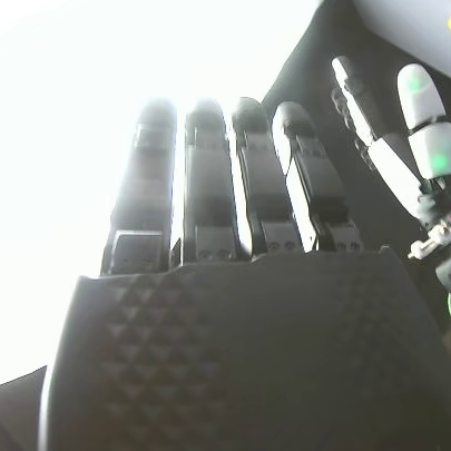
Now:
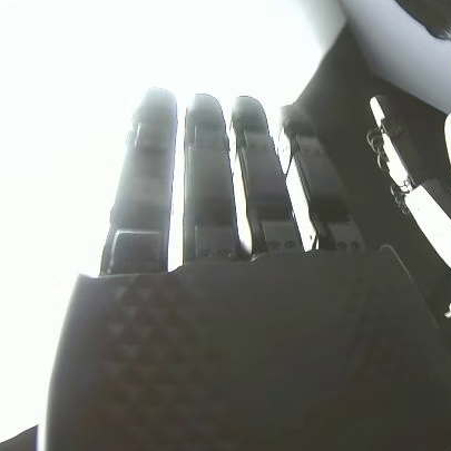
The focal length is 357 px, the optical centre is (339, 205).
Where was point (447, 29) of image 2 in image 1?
out of view
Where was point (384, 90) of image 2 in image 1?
[377, 46]
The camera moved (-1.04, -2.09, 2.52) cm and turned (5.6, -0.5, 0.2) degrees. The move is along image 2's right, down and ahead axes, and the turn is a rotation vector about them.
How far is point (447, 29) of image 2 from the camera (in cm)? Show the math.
In image 1: out of view, so can't triangulate
Estimated depth ≈ 36.6 cm
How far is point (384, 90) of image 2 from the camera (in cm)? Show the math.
In image 1: (377, 46)
Lens distortion: small
Without the rotation = (377, 46) rotated by (-5.6, 0.5, -0.2) degrees = (378, 86)
Parallax in x = 378 - 384 = -6 px, too small to triangulate
Estimated depth ≈ 77.9 cm
